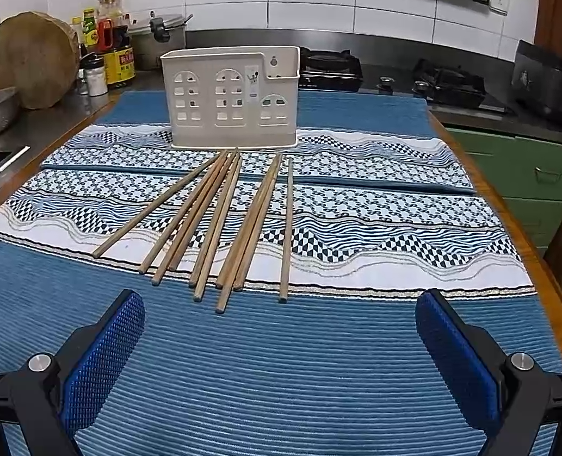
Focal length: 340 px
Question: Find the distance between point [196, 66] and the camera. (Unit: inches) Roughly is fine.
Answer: 16 in.

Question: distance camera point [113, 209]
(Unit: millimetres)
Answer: 364 mm.

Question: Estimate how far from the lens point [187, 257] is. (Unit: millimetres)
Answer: 311 mm.

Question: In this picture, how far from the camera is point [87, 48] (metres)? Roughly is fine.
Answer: 0.81 m.

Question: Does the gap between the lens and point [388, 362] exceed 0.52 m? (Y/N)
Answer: N.

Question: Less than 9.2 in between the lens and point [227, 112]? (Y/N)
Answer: N.

